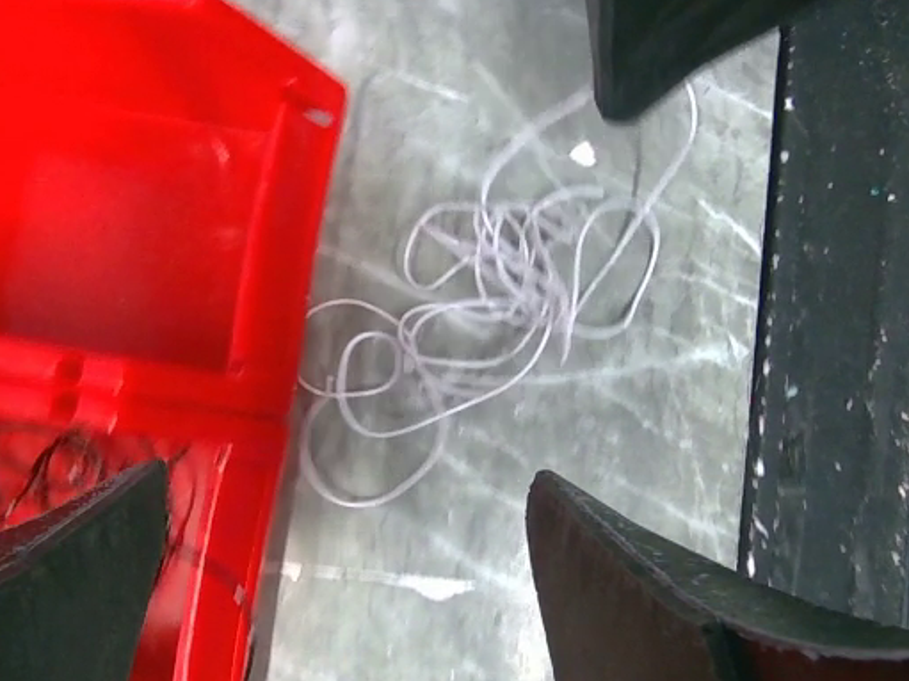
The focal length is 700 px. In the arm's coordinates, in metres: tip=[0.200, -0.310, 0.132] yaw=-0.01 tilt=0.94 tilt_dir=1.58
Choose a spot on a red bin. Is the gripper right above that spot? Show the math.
Red bin: pixel (73, 255)
Going straight down, the gripper lands at: (371, 464)
Error right in the image ≈ -0.117 m
Error up in the image ≈ 0.081 m
Image right, in the arm's axes = (cos(yaw), sin(yaw)) = (cos(-0.01), sin(-0.01)) = (1.000, -0.010)
Image up, in the arm's axes = (-sin(yaw), cos(yaw)) = (0.010, 1.000)
Move = error right * image right + error up * image up = -0.117 * (1.000, -0.010) + 0.081 * (0.010, 1.000) = (-0.116, 0.082) m
Goal = tip + move = (0.200, -0.310) + (-0.116, 0.082) = (0.084, -0.228) m
Length of the move = sqrt((-0.116)^2 + 0.082^2) = 0.142 m
Lined up (within 0.02 m)? 0.142 >= 0.02, so no
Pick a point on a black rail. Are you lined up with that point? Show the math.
Black rail: pixel (856, 326)
Going straight down, the gripper lands at: (371, 464)
Error right in the image ≈ 0.187 m
Error up in the image ≈ 0.055 m
Image right, in the arm's axes = (cos(yaw), sin(yaw)) = (cos(-0.01), sin(-0.01)) = (1.000, -0.010)
Image up, in the arm's axes = (-sin(yaw), cos(yaw)) = (0.010, 1.000)
Move = error right * image right + error up * image up = 0.187 * (1.000, -0.010) + 0.055 * (0.010, 1.000) = (0.188, 0.053) m
Goal = tip + move = (0.200, -0.310) + (0.188, 0.053) = (0.388, -0.257) m
Length of the move = sqrt(0.188^2 + 0.053^2) = 0.195 m
Lined up (within 0.02 m)? 0.195 >= 0.02, so no
